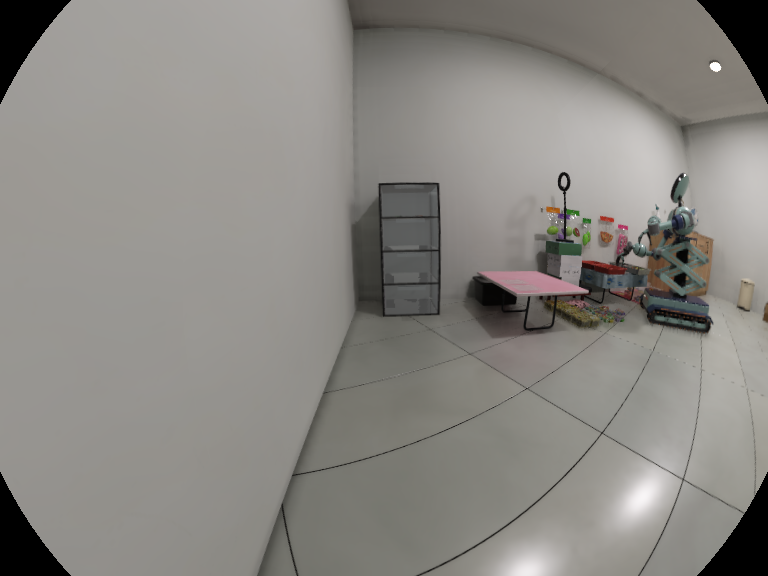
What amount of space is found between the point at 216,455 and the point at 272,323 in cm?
31.7

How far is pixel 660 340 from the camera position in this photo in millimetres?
909

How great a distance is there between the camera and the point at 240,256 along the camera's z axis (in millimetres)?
410

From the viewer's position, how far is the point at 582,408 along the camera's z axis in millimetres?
646

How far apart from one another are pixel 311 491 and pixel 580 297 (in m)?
2.52

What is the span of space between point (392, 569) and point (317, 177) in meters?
1.17

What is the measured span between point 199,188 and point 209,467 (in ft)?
1.33

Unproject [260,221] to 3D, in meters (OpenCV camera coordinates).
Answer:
(-0.258, -0.139, 0.481)

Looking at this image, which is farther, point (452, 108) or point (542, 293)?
point (452, 108)

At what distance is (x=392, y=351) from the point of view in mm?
1231

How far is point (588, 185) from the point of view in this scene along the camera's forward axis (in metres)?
1.81

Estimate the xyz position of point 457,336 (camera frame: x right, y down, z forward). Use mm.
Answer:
(406, 268, 1362)

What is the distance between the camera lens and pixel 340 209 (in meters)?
1.36

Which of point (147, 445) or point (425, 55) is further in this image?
point (425, 55)

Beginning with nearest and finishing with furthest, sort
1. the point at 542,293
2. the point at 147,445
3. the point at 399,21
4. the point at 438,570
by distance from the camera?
the point at 147,445 < the point at 438,570 < the point at 542,293 < the point at 399,21

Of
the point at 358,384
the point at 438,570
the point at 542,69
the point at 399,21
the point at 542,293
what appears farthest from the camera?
the point at 542,69

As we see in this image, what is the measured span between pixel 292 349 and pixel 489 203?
188.6 centimetres

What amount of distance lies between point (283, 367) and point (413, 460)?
1.386ft

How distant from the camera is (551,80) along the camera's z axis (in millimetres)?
1561

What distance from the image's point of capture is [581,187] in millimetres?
1817

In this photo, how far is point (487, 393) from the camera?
0.84 m

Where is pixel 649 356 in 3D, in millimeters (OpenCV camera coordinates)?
(1419, 366, 805)

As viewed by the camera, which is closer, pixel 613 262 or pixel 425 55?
pixel 425 55
